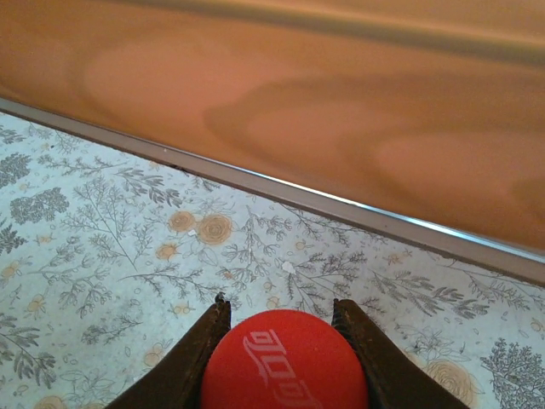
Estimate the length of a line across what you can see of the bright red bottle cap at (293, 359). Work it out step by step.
True size ≈ 2.8 cm
Edges: (209, 359), (358, 359)
Size in pixels = 358 − 209 = 149 px
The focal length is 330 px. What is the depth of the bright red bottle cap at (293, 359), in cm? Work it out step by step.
Distance from the camera = focal length × true size ÷ size in pixels = 330 × 2.8 ÷ 149 = 6.2 cm
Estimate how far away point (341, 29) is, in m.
0.26
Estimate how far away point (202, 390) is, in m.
0.05
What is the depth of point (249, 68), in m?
0.32
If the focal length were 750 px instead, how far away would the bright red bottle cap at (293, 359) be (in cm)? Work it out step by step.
Distance from the camera = focal length × true size ÷ size in pixels = 750 × 2.8 ÷ 149 = 14.1 cm
